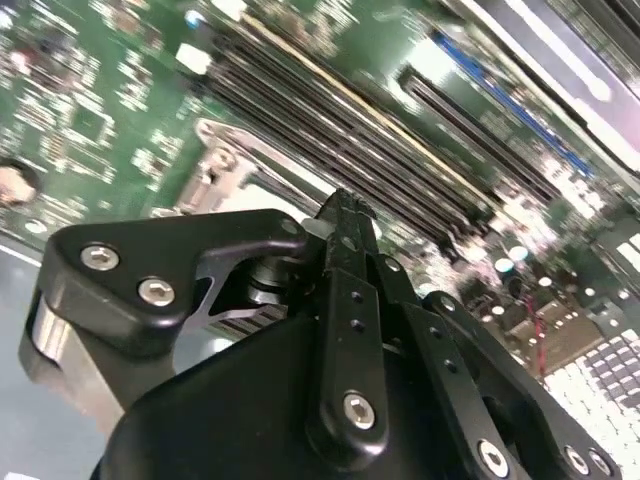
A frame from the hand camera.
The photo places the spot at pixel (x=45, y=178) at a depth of 0.19 meters.
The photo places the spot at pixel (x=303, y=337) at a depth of 0.08 meters.
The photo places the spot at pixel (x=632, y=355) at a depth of 0.18 meters.
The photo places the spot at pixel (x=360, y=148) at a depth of 0.18 meters.
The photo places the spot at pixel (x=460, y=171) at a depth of 0.18 meters.
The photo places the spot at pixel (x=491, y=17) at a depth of 0.09 meters.
